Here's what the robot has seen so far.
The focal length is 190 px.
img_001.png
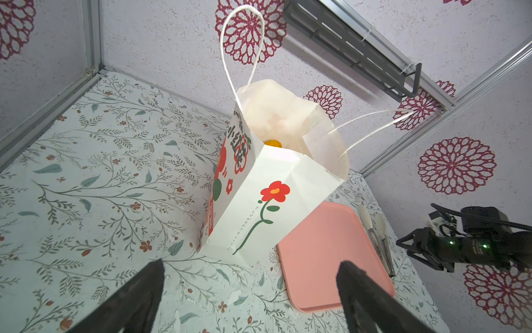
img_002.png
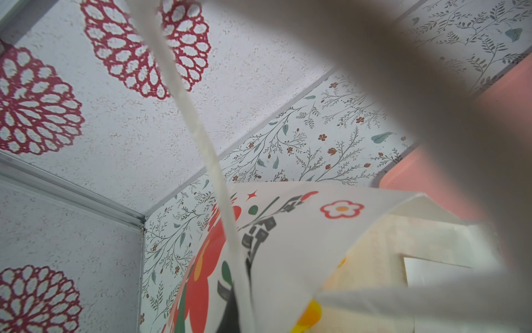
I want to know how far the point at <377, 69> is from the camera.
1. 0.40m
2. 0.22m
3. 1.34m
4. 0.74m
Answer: 1
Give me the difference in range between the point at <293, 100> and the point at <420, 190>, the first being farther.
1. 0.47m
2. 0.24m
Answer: 2
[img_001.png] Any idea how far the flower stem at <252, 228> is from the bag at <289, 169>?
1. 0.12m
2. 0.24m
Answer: 1
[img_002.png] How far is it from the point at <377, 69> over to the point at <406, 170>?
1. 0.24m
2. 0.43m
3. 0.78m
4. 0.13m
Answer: 1
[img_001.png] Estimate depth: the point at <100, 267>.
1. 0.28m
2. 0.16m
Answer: 1
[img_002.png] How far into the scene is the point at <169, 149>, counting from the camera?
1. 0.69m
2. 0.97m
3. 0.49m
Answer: 3
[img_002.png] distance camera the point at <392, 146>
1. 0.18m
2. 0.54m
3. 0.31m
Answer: 3
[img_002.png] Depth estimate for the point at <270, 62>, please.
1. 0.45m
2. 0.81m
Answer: 1
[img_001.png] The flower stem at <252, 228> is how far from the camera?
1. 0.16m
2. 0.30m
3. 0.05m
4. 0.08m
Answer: 2
